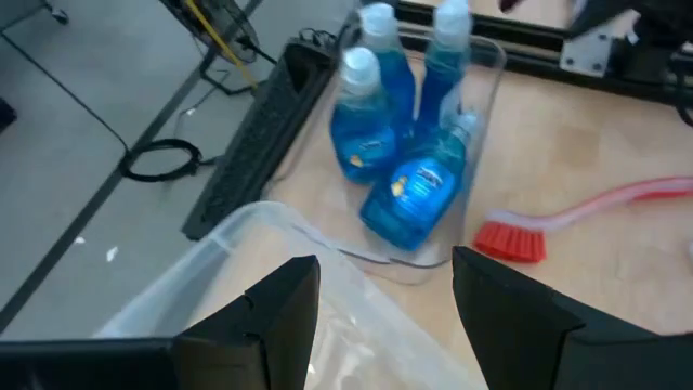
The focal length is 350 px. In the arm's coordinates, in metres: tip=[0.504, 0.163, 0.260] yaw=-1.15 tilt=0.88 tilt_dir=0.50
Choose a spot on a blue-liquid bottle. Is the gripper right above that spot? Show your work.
Blue-liquid bottle: pixel (448, 52)
Spot straight below the gripper: (385, 325)
Offset right in the picture ≈ 0.069 m
Offset up in the picture ≈ 0.229 m
Picture right, in the arm's axes = (cos(yaw), sin(yaw)) = (cos(-1.15), sin(-1.15)) = (0.408, -0.913)
Picture up, in the arm's axes = (-sin(yaw), cos(yaw)) = (0.913, 0.408)
Move = offset right * picture right + offset up * picture up = 0.069 * (0.408, -0.913) + 0.229 * (0.913, 0.408) = (0.237, 0.030) m
Goal = tip + move = (0.504, 0.163) + (0.237, 0.030) = (0.741, 0.193) m
Distance to move = sqrt(0.237^2 + 0.030^2) = 0.239 m
Lined up (within 0.02 m)? 0.239 >= 0.02, so no
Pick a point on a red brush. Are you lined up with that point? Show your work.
Red brush: pixel (509, 238)
Spot straight below the gripper: (385, 325)
Offset right in the picture ≈ 0.124 m
Offset up in the picture ≈ 0.098 m
Picture right, in the arm's axes = (cos(yaw), sin(yaw)) = (cos(-1.15), sin(-1.15)) = (0.408, -0.913)
Picture up, in the arm's axes = (-sin(yaw), cos(yaw)) = (0.913, 0.408)
Move = offset right * picture right + offset up * picture up = 0.124 * (0.408, -0.913) + 0.098 * (0.913, 0.408) = (0.140, -0.073) m
Goal = tip + move = (0.504, 0.163) + (0.140, -0.073) = (0.644, 0.090) m
Distance to move = sqrt(0.140^2 + (-0.073)^2) = 0.158 m
Lined up (within 0.02 m)? 0.158 >= 0.02, so no
